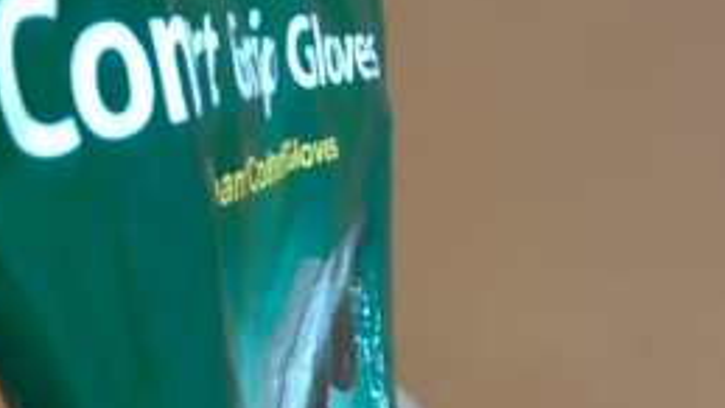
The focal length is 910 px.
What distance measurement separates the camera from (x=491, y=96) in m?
0.541

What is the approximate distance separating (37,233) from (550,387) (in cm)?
64.1

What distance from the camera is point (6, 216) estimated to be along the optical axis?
57mm

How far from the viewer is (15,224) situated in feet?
0.189

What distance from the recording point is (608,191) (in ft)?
1.838

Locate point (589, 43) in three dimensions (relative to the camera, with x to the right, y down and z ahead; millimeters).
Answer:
(115, -82, 508)

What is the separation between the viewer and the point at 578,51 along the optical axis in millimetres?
512

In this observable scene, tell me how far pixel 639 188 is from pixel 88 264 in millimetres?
522

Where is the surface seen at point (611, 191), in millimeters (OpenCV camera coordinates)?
(142, -6, 560)

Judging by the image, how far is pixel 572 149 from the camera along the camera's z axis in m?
0.550

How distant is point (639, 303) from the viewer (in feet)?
1.978

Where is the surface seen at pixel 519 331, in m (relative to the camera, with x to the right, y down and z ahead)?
(0.105, 0.089, 0.643)

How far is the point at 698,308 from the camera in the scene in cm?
59.4

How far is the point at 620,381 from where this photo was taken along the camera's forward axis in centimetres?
64.8
